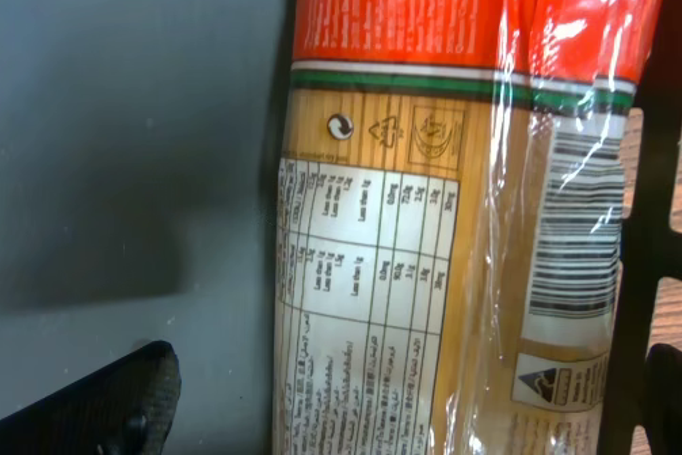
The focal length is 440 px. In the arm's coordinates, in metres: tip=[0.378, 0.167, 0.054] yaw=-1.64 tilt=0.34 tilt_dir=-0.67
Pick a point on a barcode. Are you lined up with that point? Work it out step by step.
Barcode: at (575, 253)
Spot straight below the gripper: (399, 367)
Error right in the picture ≈ 0.031 m
Error up in the picture ≈ 0.028 m
Picture right, in the arm's axes = (cos(yaw), sin(yaw)) = (cos(-1.64), sin(-1.64)) = (-0.069, -0.998)
Picture up, in the arm's axes = (-sin(yaw), cos(yaw)) = (0.998, -0.069)
Move = error right * picture right + error up * picture up = 0.031 * (-0.069, -0.998) + 0.028 * (0.998, -0.069) = (0.026, -0.033) m
New position = tip + move = (0.378, 0.167) + (0.026, -0.033) = (0.404, 0.134) m
Distance to move = sqrt(0.026^2 + (-0.033)^2) = 0.042 m
Lined up (within 0.02 m)? 0.042 >= 0.02, so no
